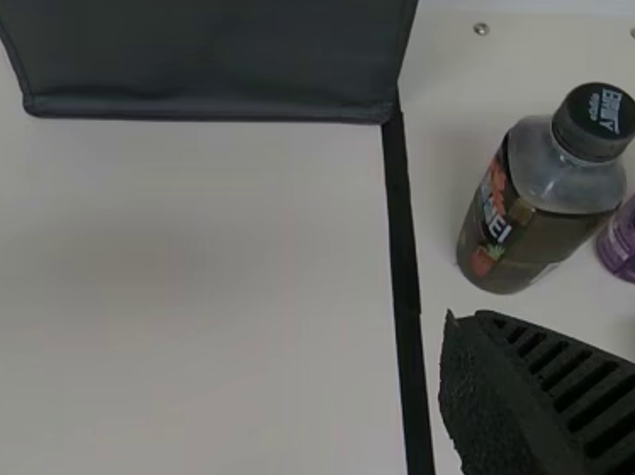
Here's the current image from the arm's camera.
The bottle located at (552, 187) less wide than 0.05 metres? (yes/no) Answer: No.
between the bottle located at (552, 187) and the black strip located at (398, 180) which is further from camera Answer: The black strip.
